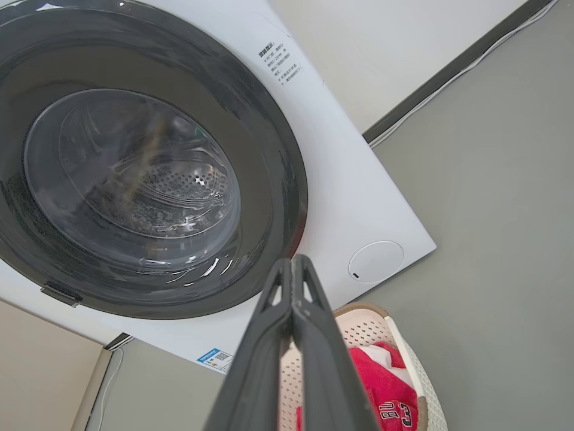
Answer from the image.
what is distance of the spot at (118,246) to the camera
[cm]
50.8
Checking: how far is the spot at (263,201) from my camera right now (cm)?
41.5
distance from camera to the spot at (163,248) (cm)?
52.1
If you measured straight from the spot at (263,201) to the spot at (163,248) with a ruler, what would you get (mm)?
227
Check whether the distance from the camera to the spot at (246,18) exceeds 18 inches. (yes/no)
No.
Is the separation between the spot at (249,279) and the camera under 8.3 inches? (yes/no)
No.
